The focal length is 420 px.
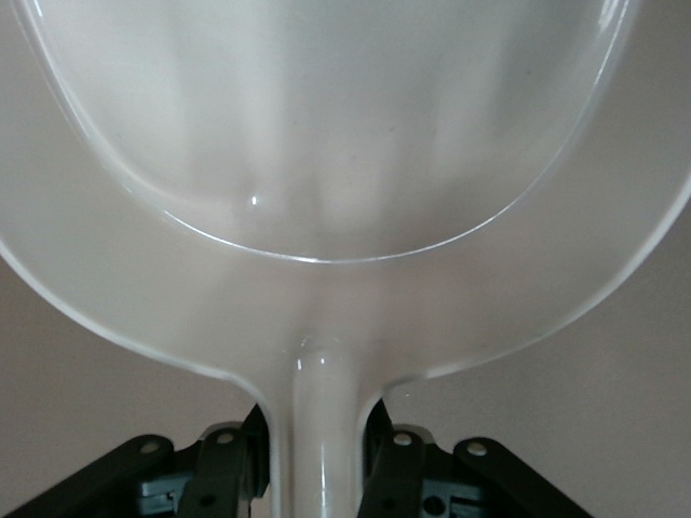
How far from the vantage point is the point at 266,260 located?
0.593ft

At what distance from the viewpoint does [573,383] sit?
204 millimetres

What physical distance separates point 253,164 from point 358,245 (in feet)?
0.18

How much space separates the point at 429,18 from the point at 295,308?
11.6 cm

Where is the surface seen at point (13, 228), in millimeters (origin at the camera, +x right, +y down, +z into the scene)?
(-102, -11, 126)

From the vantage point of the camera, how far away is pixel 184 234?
0.570ft

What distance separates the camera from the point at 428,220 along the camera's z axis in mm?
176

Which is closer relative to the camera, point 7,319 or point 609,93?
point 609,93

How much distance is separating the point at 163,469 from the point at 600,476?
0.23 metres

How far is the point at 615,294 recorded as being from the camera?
0.604 ft

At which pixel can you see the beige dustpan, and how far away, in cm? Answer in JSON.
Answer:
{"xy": [324, 141], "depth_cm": 16.4}

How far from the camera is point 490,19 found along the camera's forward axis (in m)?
0.14

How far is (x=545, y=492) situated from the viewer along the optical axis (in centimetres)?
9.4

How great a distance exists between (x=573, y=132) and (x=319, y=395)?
5.30 inches

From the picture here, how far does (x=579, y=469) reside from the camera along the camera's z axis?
0.742 ft

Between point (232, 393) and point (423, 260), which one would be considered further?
point (232, 393)

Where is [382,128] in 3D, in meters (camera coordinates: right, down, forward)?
(0.013, -0.052, 0.161)
